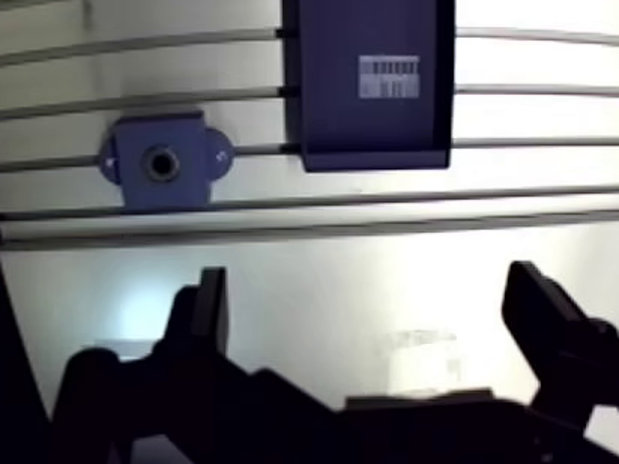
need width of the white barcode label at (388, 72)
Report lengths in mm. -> Best guess: 36 millimetres.
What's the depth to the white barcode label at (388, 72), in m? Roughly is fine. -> Approximately 0.46 metres.
